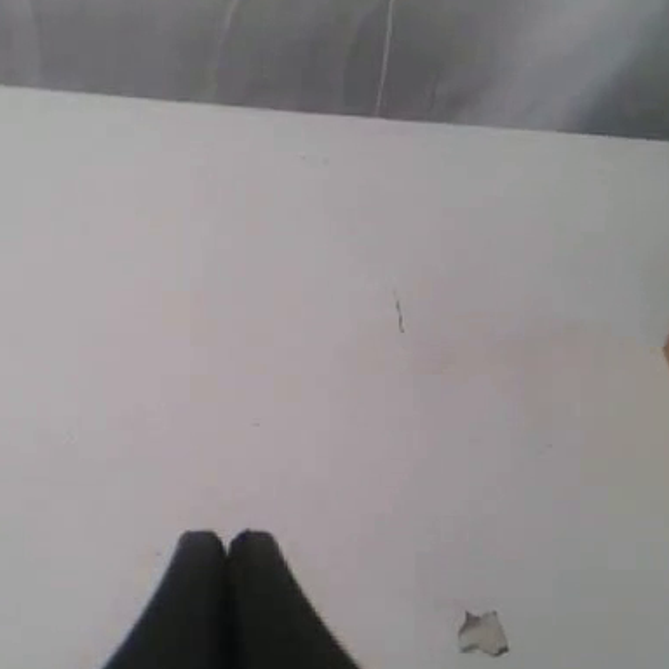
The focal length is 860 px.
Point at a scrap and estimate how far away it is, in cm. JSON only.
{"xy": [483, 635], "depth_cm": 36.7}
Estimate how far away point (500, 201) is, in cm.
64.1
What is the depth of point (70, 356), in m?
0.480
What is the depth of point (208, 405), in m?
0.459
